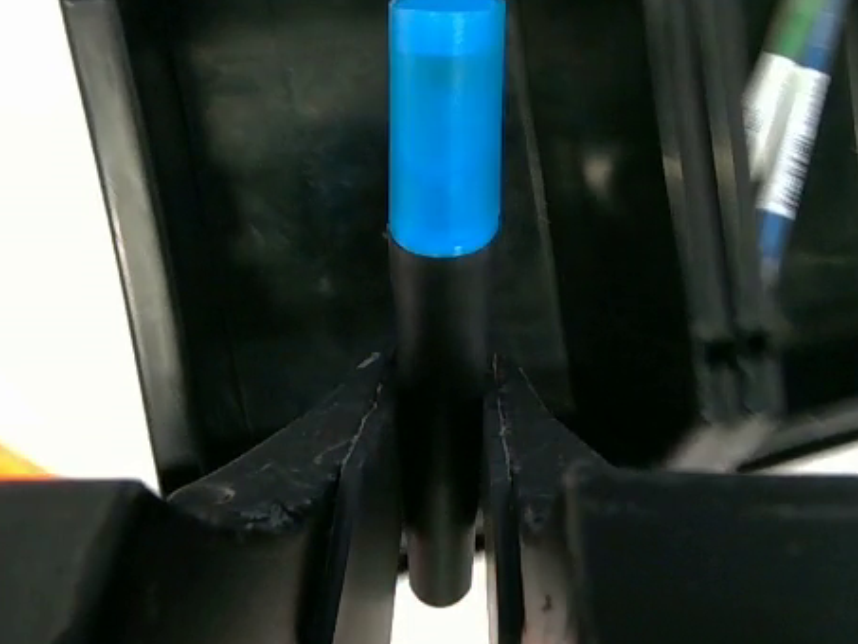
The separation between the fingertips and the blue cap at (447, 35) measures 7.6 cm.
